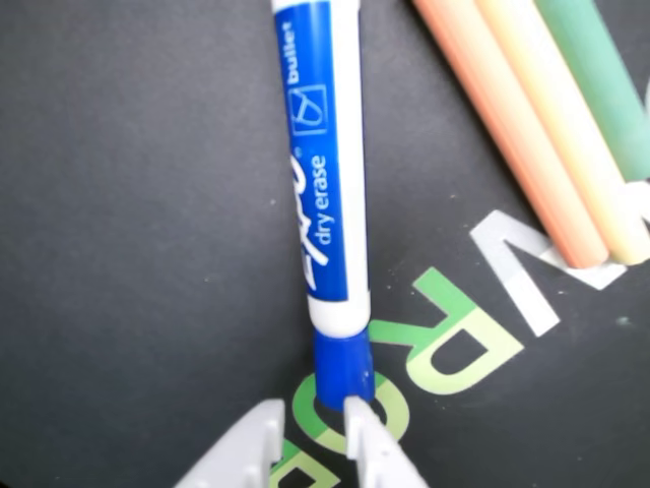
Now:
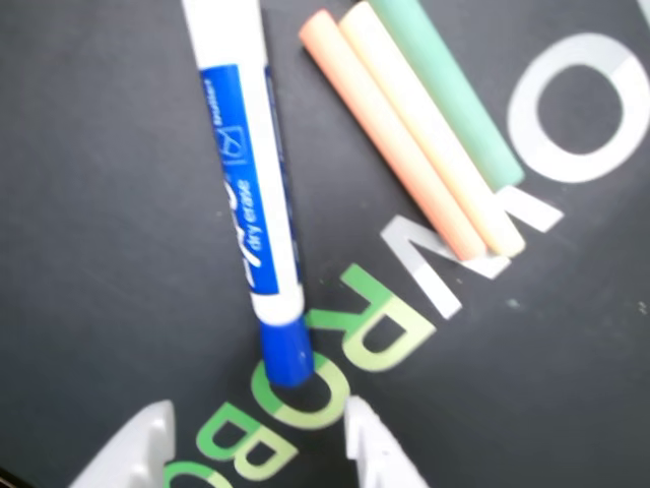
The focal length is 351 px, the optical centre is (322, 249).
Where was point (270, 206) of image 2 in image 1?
[348, 191]
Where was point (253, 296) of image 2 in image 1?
[312, 302]
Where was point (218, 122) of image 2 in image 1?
[295, 80]
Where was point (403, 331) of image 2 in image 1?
[483, 350]
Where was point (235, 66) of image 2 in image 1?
[325, 5]
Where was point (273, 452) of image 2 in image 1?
[310, 480]
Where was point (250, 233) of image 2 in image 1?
[319, 223]
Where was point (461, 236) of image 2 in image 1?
[581, 238]
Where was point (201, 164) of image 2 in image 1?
[257, 138]
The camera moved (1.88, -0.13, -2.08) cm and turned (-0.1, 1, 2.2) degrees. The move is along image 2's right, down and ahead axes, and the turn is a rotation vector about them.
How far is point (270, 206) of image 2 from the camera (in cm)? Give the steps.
Match in image 1: (348, 191)
Lens distortion: small
Corrected for the turn = (348, 191) rotated by (0.1, -1, -2.2) degrees = (340, 190)
Disparity in x = 340 − 270 = 70 px
Pixels from centre = 340 − 322 = 18 px
Depth = (focal length × move right − pixels from centre × move ahead) / disparity = (351 × 1.88 − 18 × (-2.08)) / 70 = (659.88 − (-37.44)) / 70 = 697.32 / 70 = 10.0 cm
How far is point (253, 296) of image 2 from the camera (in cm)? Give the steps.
Match in image 1: (312, 302)
Lens distortion: small
Corrected for the turn = (312, 302) rotated by (0.1, -1, -2.2) degrees = (308, 302)
Disparity in x = 308 − 253 = 55 px
Pixels from centre = 308 − 322 = -14 px
Depth = (focal length × move right − pixels from centre × move ahead) / disparity = (351 × 1.88 − (-14) × (-2.08)) / 55 = (659.88 − 29.12) / 55 = 630.76 / 55 = 11.5 cm
